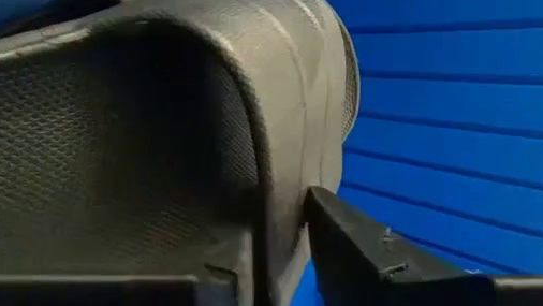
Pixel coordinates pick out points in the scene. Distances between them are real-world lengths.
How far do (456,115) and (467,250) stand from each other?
0.316 feet

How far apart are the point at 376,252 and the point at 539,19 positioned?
0.680 ft

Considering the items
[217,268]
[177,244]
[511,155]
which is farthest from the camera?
[511,155]

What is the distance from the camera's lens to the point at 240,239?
7.0 centimetres

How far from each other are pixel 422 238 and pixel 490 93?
4.55 inches

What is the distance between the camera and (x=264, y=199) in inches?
3.49

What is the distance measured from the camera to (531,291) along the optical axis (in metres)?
0.036

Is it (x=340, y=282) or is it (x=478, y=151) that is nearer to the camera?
(x=340, y=282)

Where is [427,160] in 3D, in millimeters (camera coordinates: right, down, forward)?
(112, 5, 253)

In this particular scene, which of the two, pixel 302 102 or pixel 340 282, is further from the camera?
pixel 302 102

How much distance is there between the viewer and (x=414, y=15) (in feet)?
0.774

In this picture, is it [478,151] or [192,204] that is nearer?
[192,204]

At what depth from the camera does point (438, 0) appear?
22.5 cm

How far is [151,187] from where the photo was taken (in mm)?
116

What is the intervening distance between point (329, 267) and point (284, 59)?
0.055 metres

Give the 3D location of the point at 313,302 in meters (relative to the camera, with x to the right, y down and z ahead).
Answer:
(0.039, 0.138, 0.327)

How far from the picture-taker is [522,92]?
8.25 inches

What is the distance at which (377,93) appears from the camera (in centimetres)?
26.4

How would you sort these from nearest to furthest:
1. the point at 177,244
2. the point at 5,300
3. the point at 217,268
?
1. the point at 5,300
2. the point at 217,268
3. the point at 177,244

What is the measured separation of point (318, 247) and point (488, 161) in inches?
7.49

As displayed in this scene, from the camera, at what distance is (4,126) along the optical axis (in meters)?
0.087

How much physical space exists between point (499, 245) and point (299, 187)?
0.201 meters

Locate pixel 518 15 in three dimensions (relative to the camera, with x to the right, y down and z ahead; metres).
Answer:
(0.142, -0.079, 0.202)
